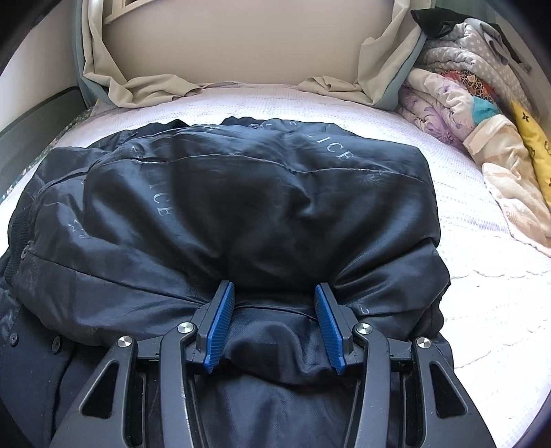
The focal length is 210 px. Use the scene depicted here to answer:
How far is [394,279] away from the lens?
0.094 m

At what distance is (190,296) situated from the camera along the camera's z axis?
0.106 m

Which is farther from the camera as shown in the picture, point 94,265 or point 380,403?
point 94,265

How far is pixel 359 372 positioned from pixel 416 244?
7.8cm

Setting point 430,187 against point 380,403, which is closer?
point 380,403

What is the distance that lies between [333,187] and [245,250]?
2.31 inches

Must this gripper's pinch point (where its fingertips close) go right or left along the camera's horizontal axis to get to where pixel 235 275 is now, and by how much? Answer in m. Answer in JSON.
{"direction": "left", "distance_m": 0.022}

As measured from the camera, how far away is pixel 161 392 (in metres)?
0.042

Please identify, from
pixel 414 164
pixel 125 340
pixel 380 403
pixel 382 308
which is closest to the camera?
pixel 380 403

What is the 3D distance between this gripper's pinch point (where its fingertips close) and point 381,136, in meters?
0.341

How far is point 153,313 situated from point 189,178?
77 millimetres

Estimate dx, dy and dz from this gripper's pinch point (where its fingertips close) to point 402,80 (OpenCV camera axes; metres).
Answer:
(0.382, -0.499, 0.281)

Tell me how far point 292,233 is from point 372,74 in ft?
2.465

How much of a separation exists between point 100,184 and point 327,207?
0.487 ft

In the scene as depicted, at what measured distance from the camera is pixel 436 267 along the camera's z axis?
0.091 metres

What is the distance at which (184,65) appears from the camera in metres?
0.578

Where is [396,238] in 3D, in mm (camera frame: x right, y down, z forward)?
(66, 1, 100)

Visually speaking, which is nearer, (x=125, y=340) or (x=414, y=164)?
(x=125, y=340)

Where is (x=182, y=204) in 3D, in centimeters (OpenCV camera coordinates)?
(-5.2, -1.8, 11.3)

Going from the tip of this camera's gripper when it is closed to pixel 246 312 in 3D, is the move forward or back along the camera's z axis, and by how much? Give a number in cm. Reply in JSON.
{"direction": "back", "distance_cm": 2.2}

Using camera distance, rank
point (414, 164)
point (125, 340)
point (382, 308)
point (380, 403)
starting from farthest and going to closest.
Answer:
point (414, 164) → point (382, 308) → point (125, 340) → point (380, 403)

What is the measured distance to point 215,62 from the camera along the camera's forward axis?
23.06 inches

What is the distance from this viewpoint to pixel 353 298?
10.2 cm

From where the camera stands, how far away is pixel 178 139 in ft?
0.399

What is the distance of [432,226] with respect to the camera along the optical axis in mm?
100

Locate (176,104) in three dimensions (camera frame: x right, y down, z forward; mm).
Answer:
(-271, -372, 472)

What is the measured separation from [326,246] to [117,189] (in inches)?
5.18
